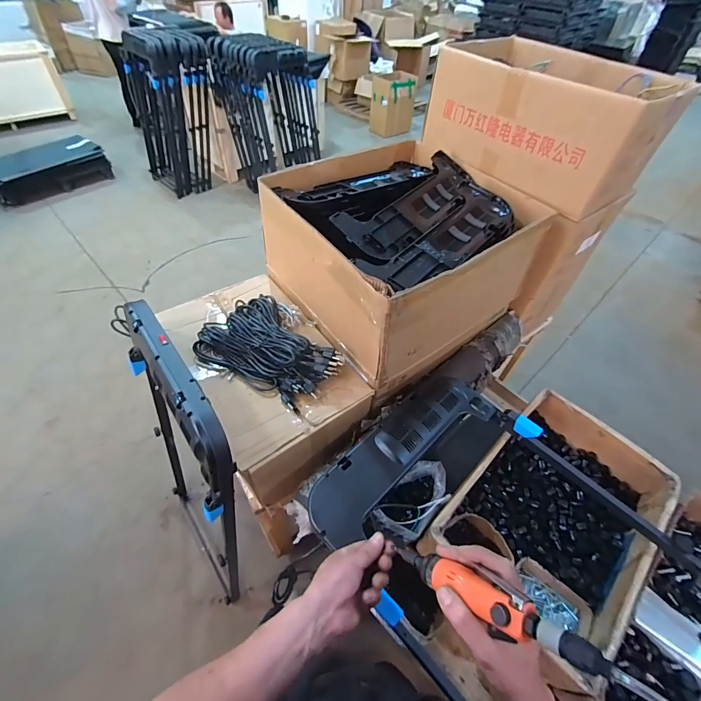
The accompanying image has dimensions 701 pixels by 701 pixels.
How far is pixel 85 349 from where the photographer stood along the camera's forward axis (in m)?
2.007

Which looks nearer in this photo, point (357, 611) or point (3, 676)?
point (357, 611)

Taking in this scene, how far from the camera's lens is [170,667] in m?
1.189

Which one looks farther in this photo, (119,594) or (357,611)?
(119,594)

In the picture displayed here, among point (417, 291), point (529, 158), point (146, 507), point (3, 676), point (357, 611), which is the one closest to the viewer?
point (357, 611)

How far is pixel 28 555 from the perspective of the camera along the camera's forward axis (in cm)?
139.4

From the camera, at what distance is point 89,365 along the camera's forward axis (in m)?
1.939

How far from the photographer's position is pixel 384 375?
2.668 feet

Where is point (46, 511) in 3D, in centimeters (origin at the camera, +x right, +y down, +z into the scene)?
(-123.2, 65.1, 144.7)

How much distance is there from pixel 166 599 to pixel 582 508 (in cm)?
139.3

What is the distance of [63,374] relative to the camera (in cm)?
190.5

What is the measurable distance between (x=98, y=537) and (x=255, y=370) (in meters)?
1.146

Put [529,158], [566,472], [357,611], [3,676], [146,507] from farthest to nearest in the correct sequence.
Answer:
[146,507], [3,676], [529,158], [566,472], [357,611]

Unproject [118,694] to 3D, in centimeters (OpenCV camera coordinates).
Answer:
(-73.9, 109.7, 113.9)

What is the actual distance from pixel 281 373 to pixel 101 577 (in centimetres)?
118.9

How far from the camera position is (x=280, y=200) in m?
0.834

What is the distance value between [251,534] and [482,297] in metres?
1.179

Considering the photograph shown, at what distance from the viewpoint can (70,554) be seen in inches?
54.92

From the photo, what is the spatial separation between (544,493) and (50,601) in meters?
1.745

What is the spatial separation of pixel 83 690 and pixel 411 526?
129.2cm

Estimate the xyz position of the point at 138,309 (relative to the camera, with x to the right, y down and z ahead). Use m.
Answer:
(-0.477, -0.093, 0.803)

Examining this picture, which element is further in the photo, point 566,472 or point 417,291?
point 566,472

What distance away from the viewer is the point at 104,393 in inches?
72.82
